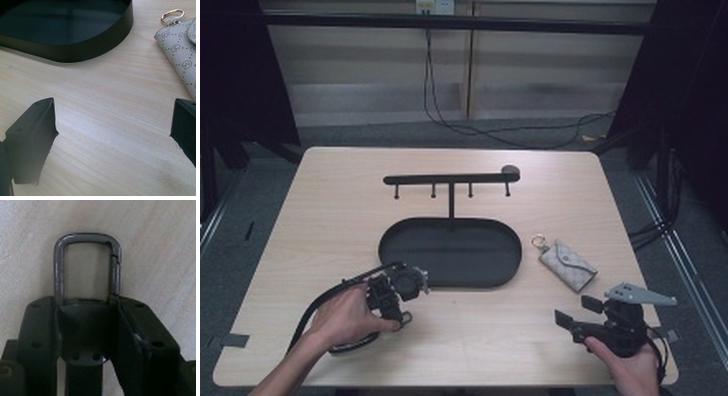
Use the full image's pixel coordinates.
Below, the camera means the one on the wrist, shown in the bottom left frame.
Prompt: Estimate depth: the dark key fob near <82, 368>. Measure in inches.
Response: 3.4 inches

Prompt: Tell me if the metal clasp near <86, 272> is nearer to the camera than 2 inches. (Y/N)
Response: N

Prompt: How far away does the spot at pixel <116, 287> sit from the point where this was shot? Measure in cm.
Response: 10.1 centimeters

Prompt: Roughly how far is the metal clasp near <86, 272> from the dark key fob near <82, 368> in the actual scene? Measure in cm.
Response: 2.8 centimeters

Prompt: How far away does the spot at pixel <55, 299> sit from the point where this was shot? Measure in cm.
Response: 9.3 centimeters

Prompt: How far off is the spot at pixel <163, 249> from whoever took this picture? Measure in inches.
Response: 4.3 inches

